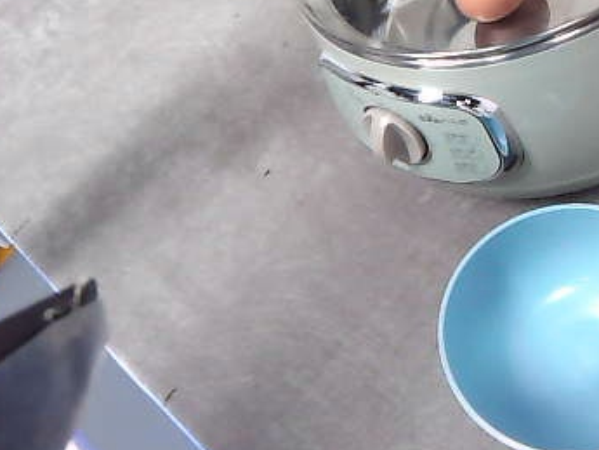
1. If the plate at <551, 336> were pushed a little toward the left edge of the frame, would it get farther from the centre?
no
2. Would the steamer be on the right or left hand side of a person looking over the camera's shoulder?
right
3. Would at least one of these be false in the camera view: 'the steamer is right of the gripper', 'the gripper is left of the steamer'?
no
